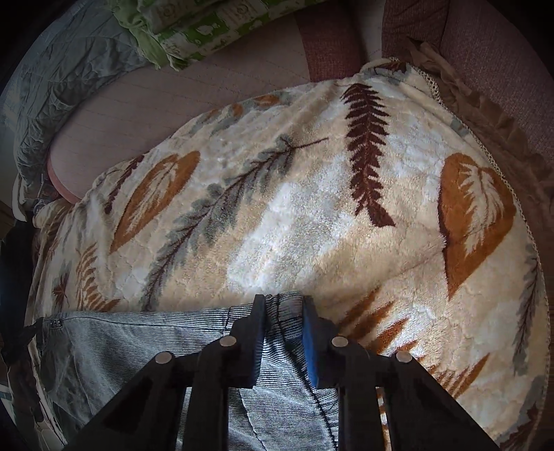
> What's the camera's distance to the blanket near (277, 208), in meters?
0.174 m.
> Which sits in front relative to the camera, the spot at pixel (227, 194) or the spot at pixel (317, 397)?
The spot at pixel (317, 397).
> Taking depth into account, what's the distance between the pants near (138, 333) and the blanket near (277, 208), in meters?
0.167 m.
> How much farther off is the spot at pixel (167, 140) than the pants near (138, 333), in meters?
0.143 m.
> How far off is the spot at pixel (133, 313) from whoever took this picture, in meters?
0.155 m.
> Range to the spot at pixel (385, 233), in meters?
0.147 m.
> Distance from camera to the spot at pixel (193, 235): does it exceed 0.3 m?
Nope.
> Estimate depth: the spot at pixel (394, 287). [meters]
0.132 m.
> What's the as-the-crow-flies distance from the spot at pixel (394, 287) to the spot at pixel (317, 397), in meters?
0.091 m.
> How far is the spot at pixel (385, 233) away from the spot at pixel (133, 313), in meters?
0.226 m.
